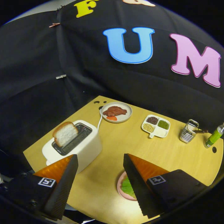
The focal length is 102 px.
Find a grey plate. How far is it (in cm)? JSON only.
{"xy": [125, 116], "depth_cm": 60.7}
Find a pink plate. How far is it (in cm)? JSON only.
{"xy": [119, 191], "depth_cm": 26.2}
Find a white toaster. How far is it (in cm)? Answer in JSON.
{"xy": [86, 146], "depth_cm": 30.3}
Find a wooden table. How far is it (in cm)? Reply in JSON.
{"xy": [179, 155], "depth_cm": 34.2}
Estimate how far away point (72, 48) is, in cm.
67.8
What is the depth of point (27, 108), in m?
0.687
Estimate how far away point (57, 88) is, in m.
0.861
